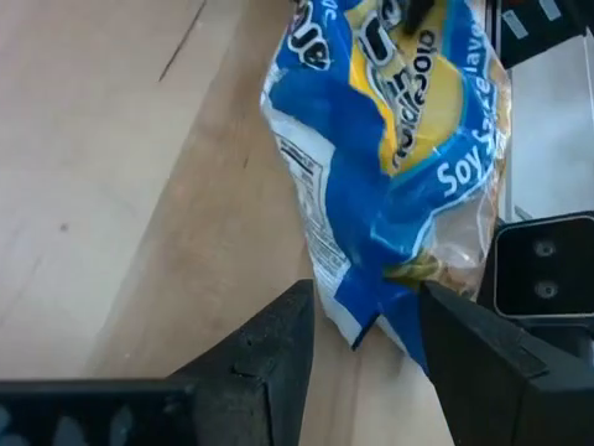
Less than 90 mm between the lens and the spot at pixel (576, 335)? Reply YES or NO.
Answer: NO
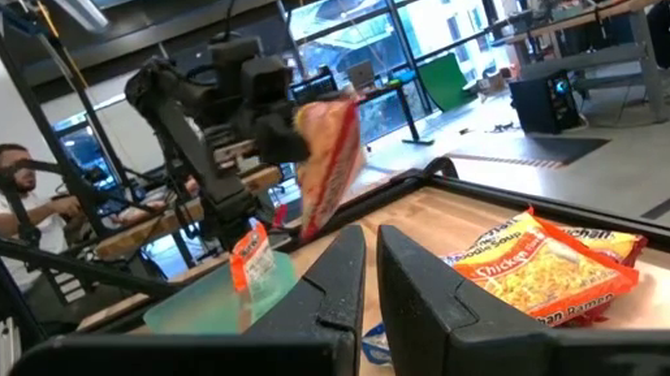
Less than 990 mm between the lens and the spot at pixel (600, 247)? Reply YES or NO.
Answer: YES
